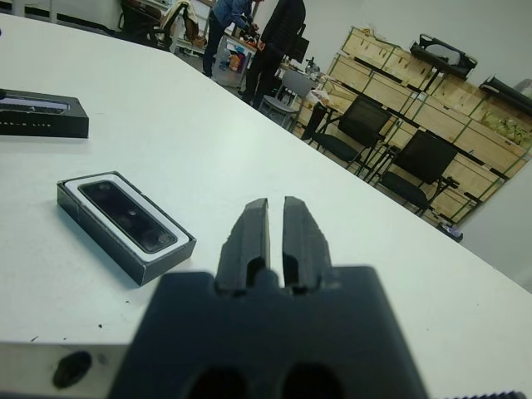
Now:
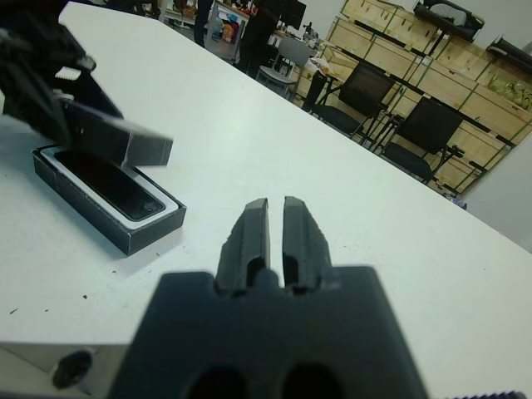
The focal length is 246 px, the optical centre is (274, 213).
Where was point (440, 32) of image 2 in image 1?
[435, 70]
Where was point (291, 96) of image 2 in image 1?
[292, 123]
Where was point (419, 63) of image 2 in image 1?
[415, 98]
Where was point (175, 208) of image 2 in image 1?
[186, 240]
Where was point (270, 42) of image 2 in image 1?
[275, 74]
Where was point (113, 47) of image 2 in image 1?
[130, 80]
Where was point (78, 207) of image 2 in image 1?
[97, 238]
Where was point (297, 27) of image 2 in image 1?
[300, 61]
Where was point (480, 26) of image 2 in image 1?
[473, 65]
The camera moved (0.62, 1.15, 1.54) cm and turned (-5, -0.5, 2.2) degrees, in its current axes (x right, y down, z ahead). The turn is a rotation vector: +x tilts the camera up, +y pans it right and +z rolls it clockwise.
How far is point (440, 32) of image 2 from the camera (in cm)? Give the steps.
In image 1: (435, 70)
Lens distortion: small
Without the rotation = (435, 70) rotated by (5, 0.5, -2.2) degrees = (441, 32)
Shift in x = 441 - 440 = 1 px, too small to triangulate
Depth ≈ 244.5 cm
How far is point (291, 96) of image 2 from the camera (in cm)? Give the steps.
In image 1: (292, 123)
Lens distortion: small
Without the rotation = (292, 123) rotated by (5, 0.5, -2.2) degrees = (291, 97)
Shift in y = 97 - 96 = 1 px, too small to triangulate
Depth ≈ 284.2 cm
